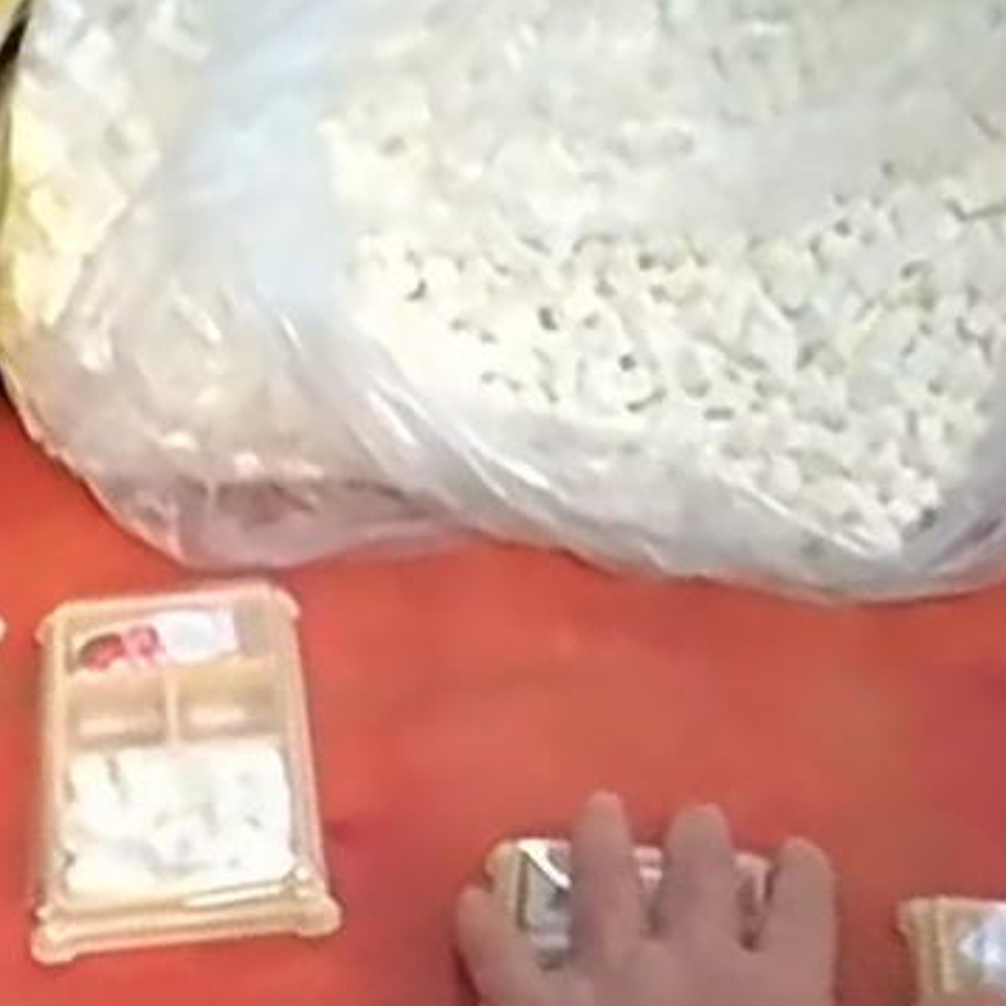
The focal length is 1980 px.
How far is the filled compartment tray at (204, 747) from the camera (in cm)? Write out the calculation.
Edges: (188, 589), (188, 941)
Physical size ≈ 10.1 cm
Size in pixels = 941 - 589 = 352 px
Distance = focal length · physical size / size in pixels = 1980 · 10.1 / 352 = 56.8 cm
